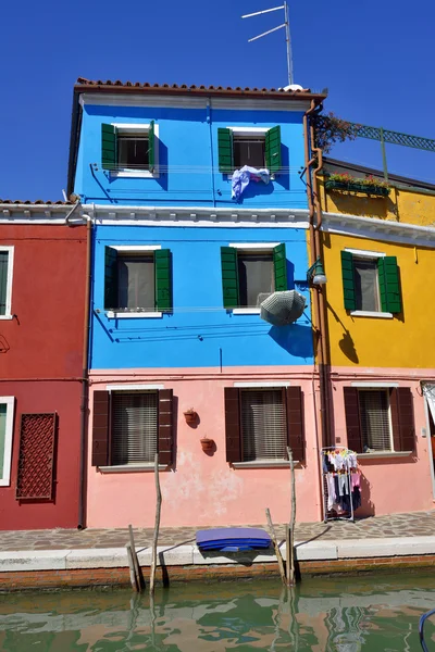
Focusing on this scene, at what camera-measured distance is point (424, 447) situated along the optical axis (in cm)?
1310

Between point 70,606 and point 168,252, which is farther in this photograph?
point 168,252

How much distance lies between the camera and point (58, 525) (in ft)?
37.2

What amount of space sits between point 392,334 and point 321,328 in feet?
6.35

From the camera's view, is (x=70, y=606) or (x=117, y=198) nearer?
(x=70, y=606)

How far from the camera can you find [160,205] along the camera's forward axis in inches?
511

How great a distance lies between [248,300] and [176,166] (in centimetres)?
362

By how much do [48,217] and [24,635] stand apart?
849cm

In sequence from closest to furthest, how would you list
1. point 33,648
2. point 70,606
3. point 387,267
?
point 33,648, point 70,606, point 387,267

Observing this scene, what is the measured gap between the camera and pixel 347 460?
11.8 metres

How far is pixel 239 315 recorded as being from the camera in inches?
499

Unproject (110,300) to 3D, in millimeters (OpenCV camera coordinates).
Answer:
(-2403, -573, 12469)

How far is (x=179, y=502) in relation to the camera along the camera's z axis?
11.7 meters

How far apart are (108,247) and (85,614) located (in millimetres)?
7476

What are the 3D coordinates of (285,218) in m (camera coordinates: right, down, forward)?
(1.62, -2.55, 13.23)

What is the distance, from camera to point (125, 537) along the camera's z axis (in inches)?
415

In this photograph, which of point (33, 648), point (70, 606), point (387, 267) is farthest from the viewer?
point (387, 267)

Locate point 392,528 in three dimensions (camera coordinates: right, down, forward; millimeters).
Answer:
(3430, 3985, 10922)

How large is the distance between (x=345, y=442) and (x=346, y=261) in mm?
4275

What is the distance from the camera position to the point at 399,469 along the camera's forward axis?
12.7 meters

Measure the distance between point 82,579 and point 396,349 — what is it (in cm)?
861

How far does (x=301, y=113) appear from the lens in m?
13.9
